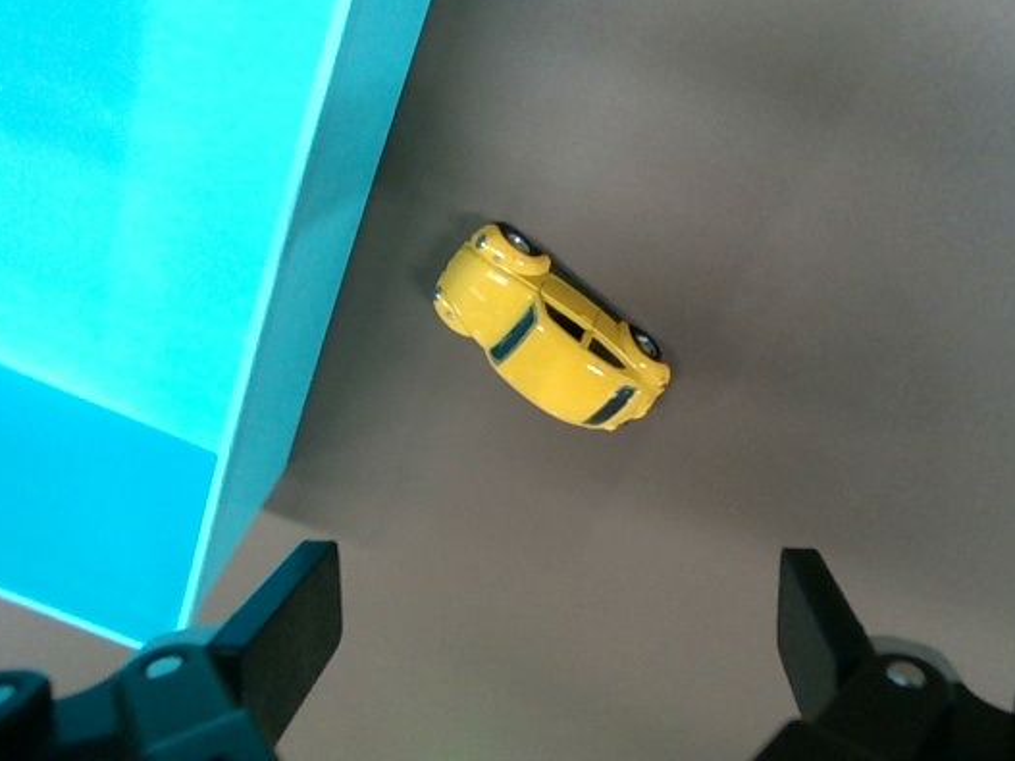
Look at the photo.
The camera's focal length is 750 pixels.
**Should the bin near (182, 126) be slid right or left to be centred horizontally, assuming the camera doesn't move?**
right

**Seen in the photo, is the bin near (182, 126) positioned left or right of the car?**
left

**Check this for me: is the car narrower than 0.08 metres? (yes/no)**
yes

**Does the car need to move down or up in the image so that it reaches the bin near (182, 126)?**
up

